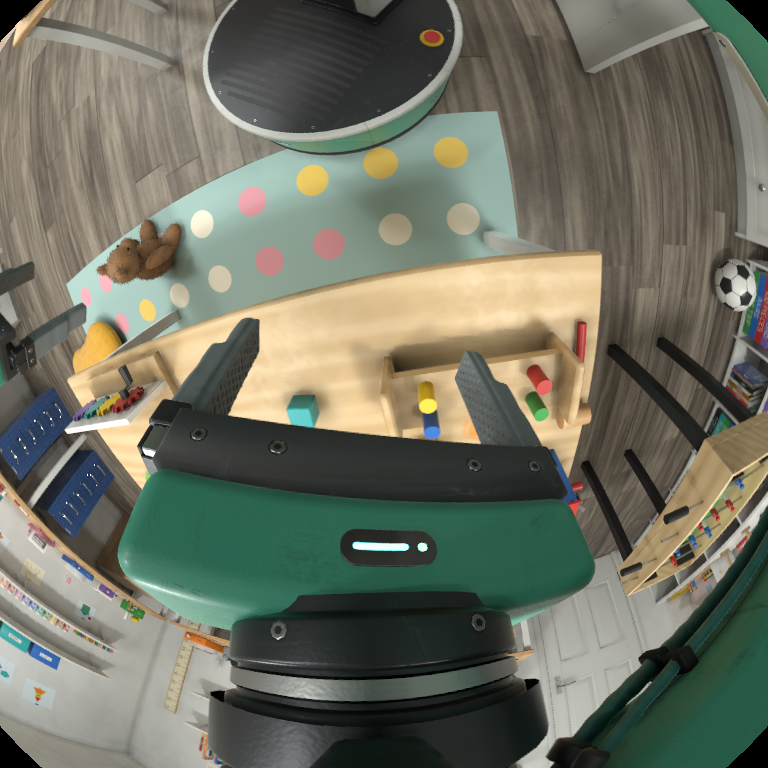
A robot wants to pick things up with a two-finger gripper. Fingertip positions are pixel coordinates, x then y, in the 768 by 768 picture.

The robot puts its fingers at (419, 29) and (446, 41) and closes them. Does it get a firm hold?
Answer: Yes

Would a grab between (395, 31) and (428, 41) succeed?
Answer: No

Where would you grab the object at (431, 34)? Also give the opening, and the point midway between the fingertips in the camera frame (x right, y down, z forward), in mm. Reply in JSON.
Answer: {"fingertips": [[417, 32], [445, 43]], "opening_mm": 62, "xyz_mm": [94, -687, 329]}

